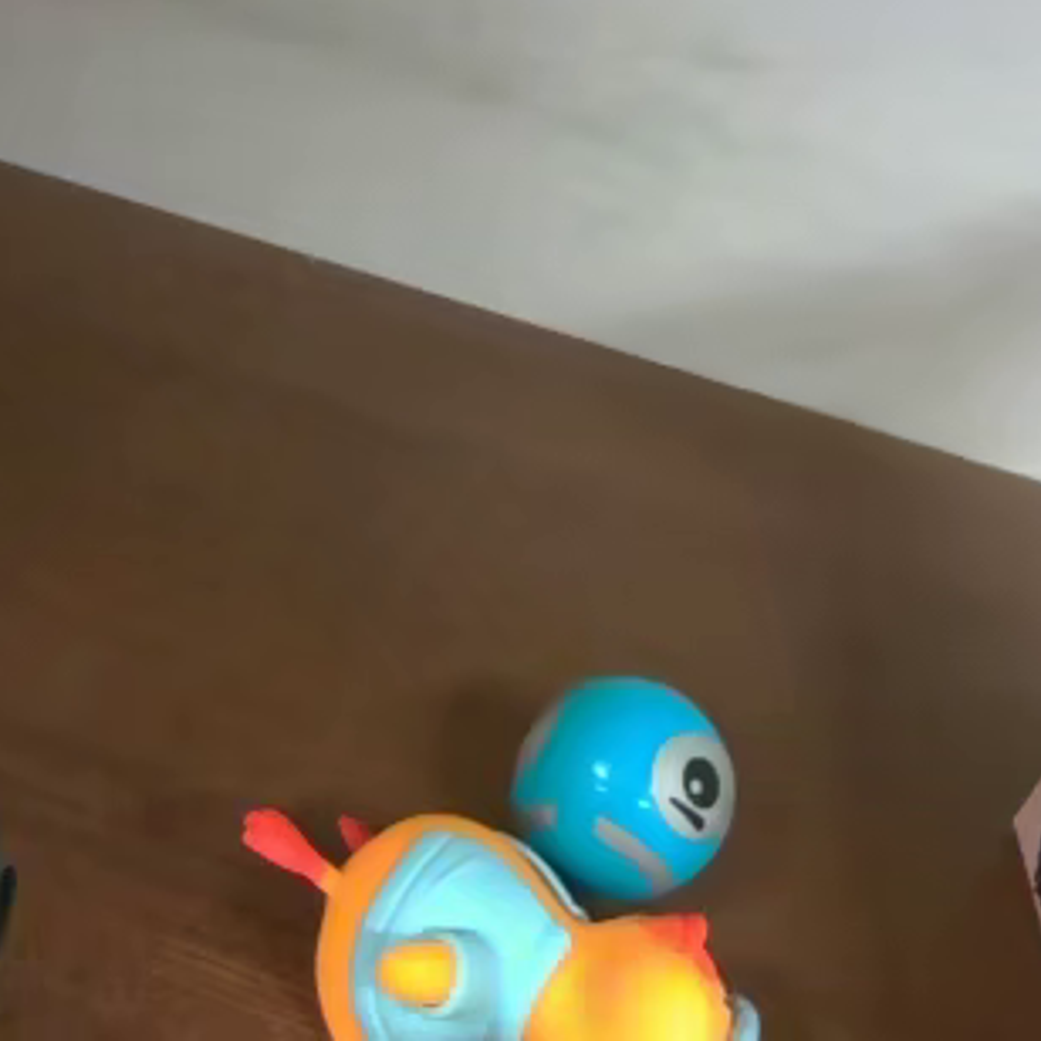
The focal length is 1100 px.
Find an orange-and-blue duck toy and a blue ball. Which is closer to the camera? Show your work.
Orange-and-blue duck toy: at (468, 958), depth ~ 22.0 cm
Blue ball: at (623, 768), depth ~ 27.2 cm
Depths: 22.0 < 27.2
Answer: orange-and-blue duck toy
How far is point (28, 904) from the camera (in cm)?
26.0
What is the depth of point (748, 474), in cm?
53.7
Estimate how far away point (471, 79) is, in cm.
58.9
